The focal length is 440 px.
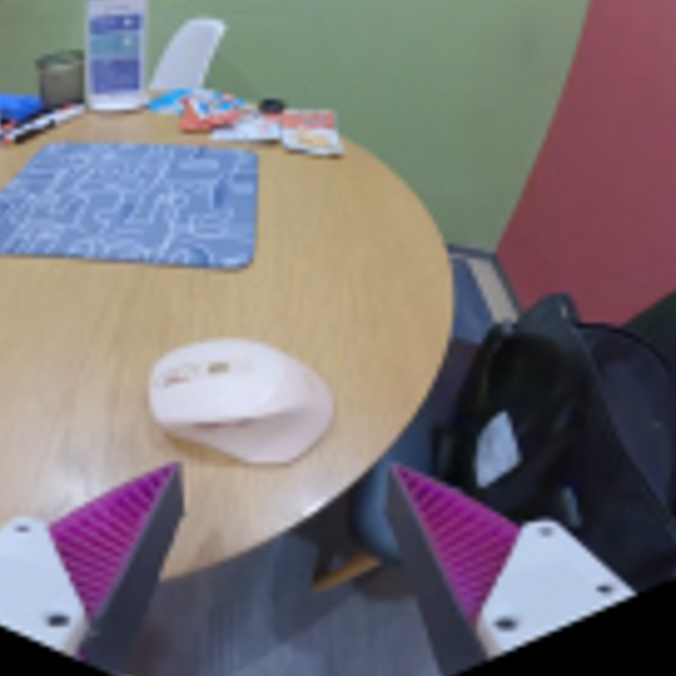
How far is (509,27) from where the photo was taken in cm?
114.0

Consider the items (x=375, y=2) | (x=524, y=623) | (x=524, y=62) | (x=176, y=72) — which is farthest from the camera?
(x=524, y=62)

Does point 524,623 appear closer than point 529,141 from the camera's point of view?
Yes

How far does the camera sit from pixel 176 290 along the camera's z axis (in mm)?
326

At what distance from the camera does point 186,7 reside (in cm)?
100.9

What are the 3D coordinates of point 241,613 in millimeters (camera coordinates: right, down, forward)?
(-180, 578, 753)

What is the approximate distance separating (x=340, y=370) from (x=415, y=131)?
1.399m

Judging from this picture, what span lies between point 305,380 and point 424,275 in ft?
0.683

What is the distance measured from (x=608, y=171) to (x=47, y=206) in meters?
1.512

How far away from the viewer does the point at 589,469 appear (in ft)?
1.080

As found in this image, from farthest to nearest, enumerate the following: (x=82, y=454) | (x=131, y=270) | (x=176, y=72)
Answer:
1. (x=176, y=72)
2. (x=131, y=270)
3. (x=82, y=454)

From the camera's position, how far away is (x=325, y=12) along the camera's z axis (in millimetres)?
1091

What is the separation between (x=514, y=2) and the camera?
3.489 feet

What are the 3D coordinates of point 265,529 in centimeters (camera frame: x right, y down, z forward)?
(-3.7, 10.5, 22.0)

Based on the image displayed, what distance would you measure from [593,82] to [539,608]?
1.686 meters

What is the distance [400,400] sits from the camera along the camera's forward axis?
0.307 meters

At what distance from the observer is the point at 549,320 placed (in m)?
0.502

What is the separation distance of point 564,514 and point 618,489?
0.065 metres

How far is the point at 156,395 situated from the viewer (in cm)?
23.5

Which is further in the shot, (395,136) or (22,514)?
(395,136)

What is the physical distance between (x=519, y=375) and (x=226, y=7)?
132.3 centimetres

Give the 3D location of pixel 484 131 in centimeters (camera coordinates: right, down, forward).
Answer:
(58.0, -76.6, 145.5)
